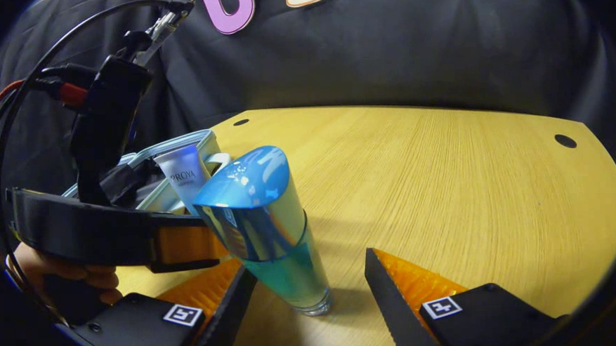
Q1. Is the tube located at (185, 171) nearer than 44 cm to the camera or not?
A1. yes

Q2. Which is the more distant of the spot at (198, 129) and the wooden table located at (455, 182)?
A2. the spot at (198, 129)

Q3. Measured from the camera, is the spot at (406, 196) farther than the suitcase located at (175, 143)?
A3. no

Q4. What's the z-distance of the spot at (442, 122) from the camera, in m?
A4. ~0.390 m

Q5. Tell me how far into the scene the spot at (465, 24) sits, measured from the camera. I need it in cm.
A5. ~29.4 cm

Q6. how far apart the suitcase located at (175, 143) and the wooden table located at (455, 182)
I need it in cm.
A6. ~52.5 cm

